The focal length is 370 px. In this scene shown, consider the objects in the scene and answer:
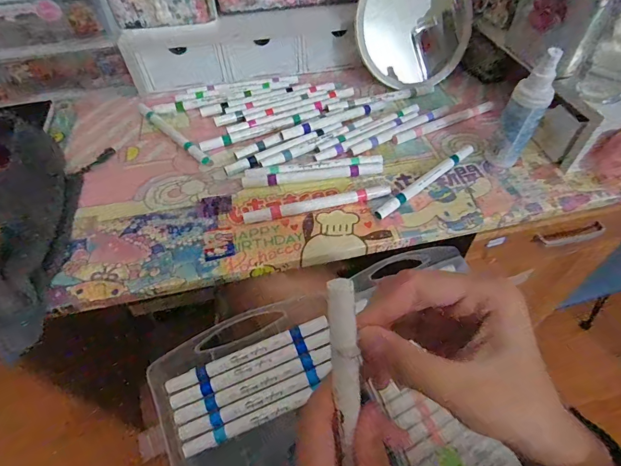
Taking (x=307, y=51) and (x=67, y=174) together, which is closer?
(x=67, y=174)

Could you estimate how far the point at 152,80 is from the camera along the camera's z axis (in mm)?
547

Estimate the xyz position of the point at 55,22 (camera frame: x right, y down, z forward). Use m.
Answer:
(-0.326, -0.271, 0.489)

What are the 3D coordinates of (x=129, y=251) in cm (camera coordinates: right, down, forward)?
(-18.1, 1.9, 38.2)

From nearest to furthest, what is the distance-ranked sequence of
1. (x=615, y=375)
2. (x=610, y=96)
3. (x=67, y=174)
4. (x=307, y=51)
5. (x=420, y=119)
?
(x=610, y=96), (x=67, y=174), (x=420, y=119), (x=307, y=51), (x=615, y=375)

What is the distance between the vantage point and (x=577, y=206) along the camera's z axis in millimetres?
399

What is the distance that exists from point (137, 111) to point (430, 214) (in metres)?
0.418

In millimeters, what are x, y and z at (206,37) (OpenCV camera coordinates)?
(-148, -281, 536)

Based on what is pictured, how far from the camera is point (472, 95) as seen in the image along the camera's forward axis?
542 millimetres

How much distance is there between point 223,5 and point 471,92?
0.387 m

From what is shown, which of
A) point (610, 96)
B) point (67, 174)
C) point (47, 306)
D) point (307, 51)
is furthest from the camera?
point (307, 51)

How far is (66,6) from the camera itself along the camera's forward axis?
1.571 feet

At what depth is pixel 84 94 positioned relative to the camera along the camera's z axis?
55.7cm

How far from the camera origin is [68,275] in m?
0.362

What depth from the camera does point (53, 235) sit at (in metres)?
0.389

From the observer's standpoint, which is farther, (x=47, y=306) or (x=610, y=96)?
(x=610, y=96)

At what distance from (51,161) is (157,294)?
9.30 inches

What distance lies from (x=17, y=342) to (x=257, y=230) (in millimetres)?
218

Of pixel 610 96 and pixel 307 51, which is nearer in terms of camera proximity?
pixel 610 96

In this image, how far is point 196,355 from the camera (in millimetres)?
365

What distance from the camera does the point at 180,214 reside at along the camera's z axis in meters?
0.412

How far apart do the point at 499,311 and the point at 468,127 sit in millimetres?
378

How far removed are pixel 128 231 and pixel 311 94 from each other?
1.008 feet
